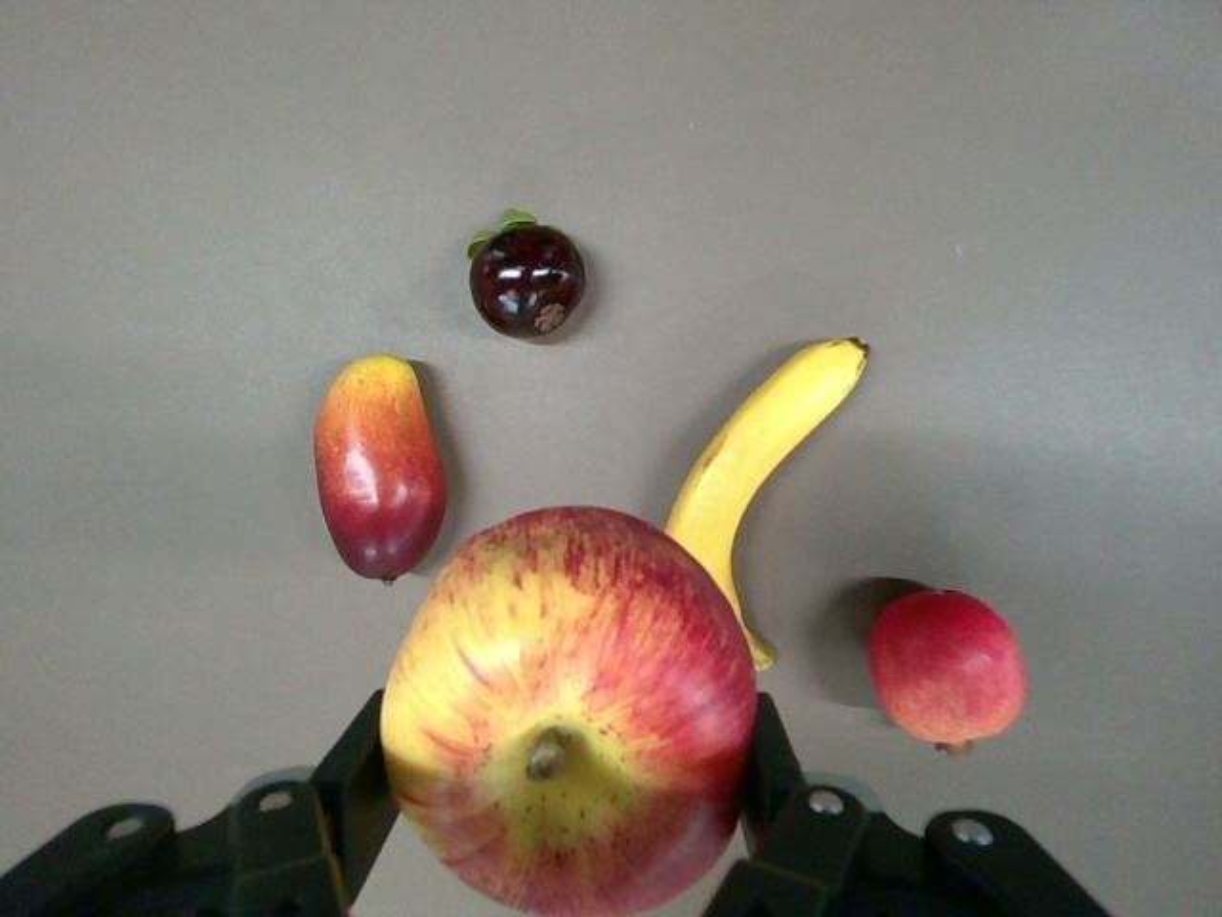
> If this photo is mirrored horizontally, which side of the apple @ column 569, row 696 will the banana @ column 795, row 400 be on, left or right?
left
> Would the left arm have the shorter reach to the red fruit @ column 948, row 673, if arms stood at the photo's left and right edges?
no
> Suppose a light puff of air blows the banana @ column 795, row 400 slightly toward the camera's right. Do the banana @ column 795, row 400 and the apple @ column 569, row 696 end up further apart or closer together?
further apart
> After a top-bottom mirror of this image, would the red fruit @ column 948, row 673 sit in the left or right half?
right
